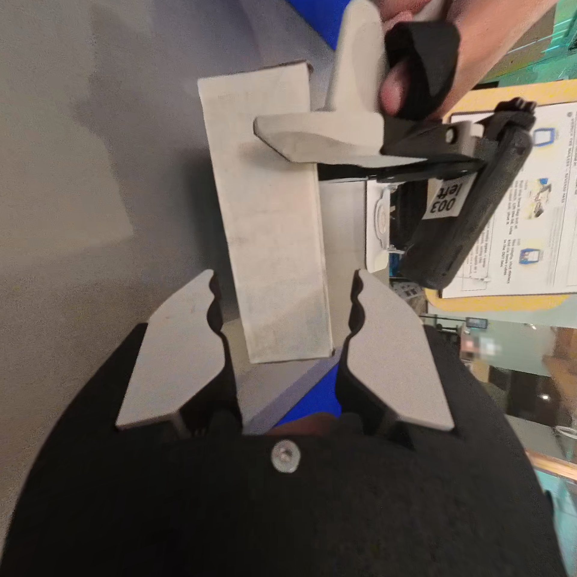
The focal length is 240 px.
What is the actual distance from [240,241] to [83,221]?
83mm

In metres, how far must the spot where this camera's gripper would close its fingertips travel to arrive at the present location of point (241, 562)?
0.12

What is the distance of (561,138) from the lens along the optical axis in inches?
14.15

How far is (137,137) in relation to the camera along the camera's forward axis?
147mm

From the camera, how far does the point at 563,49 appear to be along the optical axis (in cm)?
398.3

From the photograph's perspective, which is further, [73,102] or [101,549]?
[73,102]

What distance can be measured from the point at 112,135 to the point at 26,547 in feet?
0.56

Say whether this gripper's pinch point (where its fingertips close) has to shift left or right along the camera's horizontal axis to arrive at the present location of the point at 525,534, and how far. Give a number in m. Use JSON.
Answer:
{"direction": "right", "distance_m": 0.042}

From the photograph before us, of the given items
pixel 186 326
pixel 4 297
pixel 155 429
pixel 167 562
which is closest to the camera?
pixel 167 562

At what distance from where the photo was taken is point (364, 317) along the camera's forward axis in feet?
0.30

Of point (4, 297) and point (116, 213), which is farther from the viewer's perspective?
point (116, 213)

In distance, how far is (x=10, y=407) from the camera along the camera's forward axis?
110mm

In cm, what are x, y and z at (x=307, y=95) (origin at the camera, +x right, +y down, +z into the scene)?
(0.9, -9.1, 11.3)

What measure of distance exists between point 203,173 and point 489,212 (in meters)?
0.20

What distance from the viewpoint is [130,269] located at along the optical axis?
147 mm

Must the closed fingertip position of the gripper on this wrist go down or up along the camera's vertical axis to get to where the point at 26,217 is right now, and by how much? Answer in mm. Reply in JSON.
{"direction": "up", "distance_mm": 23}

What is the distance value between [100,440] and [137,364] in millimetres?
21

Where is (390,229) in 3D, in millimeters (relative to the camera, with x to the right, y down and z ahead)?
(864, -496, 2045)

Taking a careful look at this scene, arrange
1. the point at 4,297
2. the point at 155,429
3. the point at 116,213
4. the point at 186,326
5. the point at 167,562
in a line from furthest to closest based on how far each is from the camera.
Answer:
the point at 116,213 > the point at 4,297 > the point at 186,326 > the point at 155,429 > the point at 167,562

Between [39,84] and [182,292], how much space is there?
12.0cm

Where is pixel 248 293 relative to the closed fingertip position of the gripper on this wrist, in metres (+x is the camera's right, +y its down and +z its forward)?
(-0.022, 0.013, -0.005)

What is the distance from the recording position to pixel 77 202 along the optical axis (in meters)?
0.13

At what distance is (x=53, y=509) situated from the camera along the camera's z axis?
0.148ft

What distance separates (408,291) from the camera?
226.5 cm

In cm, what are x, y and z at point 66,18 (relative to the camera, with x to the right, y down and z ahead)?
(-10.9, -13.2, 11.9)

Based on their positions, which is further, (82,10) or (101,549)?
(82,10)

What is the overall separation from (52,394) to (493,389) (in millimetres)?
6056
